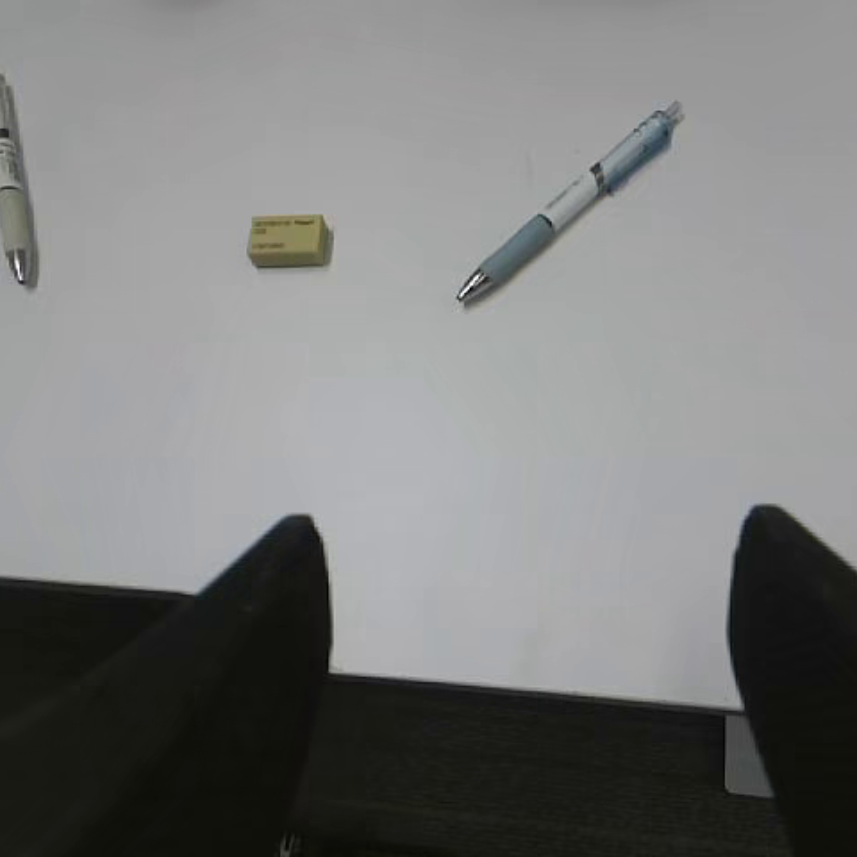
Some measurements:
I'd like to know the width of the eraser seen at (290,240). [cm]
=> 2.2 cm
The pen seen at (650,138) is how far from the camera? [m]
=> 0.404 m
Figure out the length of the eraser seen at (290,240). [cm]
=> 3.5 cm
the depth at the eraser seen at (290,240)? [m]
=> 0.386 m
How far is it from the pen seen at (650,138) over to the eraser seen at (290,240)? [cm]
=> 16.9 cm
